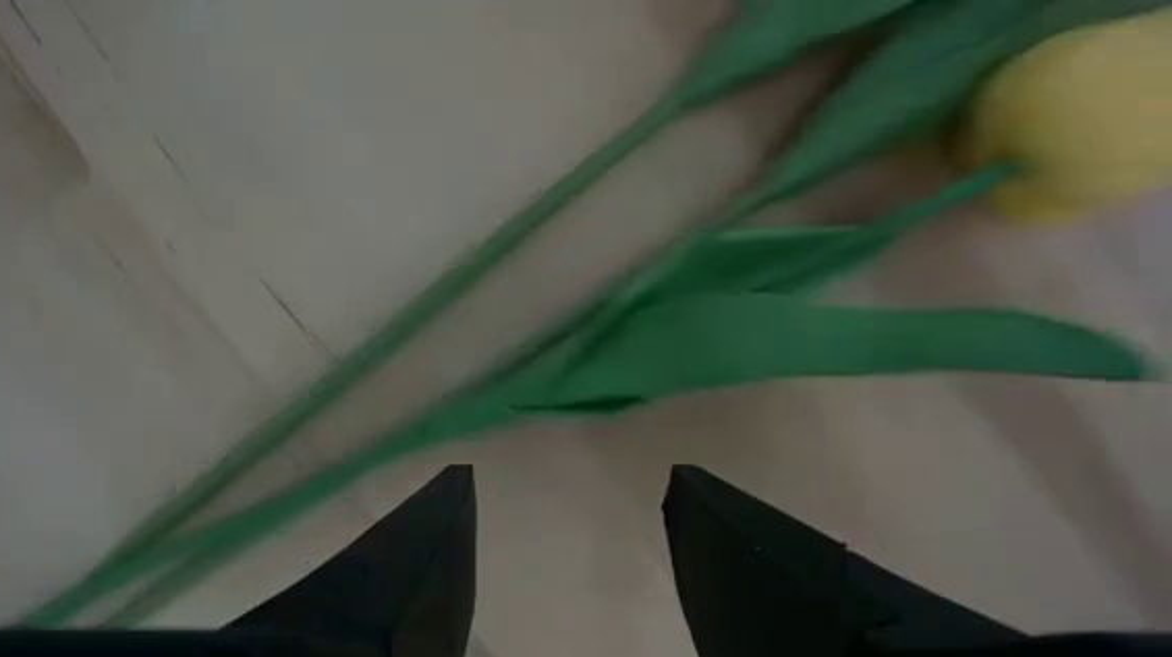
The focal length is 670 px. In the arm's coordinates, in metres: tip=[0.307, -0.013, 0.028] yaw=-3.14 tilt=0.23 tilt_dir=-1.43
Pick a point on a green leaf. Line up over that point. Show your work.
Green leaf: at (957, 38)
Where the gripper would land: (570, 442)
Offset right in the picture ≈ 0.069 m
Offset up in the picture ≈ 0.078 m
Picture right, in the arm's axes = (cos(yaw), sin(yaw)) = (cos(-3.14), sin(-3.14)) = (-1.000, -0.002)
Picture up, in the arm's axes = (-sin(yaw), cos(yaw)) = (0.002, -1.000)
Move = offset right × picture right + offset up × picture up = 0.069 × (-1.000, -0.002) + 0.078 × (0.002, -1.000) = (-0.069, -0.078) m
Goal = tip + move = (0.307, -0.013) + (-0.069, -0.078) = (0.238, -0.091) m
Distance to move = √((-0.069)² + (-0.078)²) = 0.104 m
Lined up before the move (within 0.02 m)? 0.104 ≥ 0.02, so no
